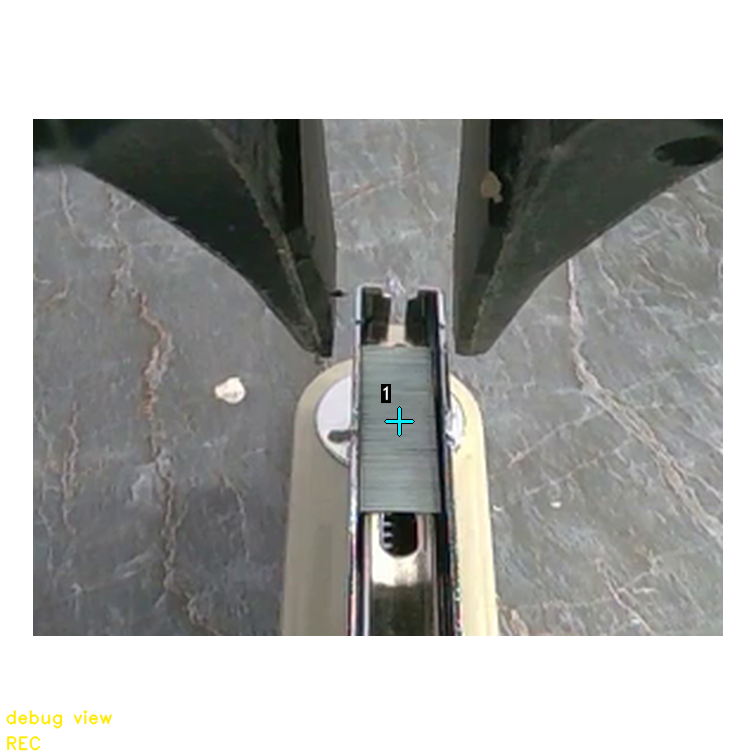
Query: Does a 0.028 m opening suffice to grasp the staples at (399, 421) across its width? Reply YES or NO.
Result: YES
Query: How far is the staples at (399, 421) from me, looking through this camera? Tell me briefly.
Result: Somewhere near 0.136 m.
